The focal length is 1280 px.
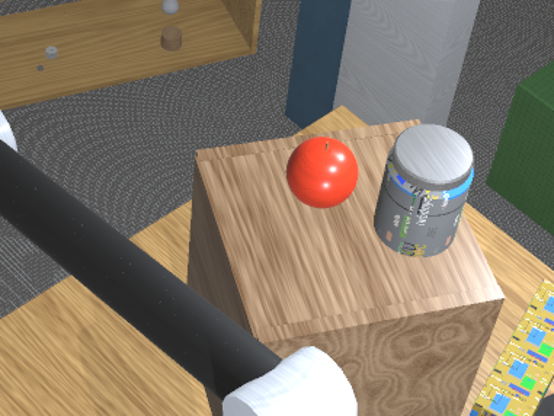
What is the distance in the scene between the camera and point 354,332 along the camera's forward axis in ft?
4.043

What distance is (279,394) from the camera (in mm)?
916

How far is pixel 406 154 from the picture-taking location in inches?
48.00

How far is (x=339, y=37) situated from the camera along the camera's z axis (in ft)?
8.957

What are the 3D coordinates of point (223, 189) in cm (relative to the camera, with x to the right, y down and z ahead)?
(-5.5, -1.9, 132.3)

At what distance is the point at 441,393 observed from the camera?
1.376 meters

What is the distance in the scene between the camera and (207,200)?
132.1 cm

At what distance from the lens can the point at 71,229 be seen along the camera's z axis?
1065mm

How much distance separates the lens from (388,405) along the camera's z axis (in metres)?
1.362

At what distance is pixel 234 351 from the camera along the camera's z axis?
3.144ft
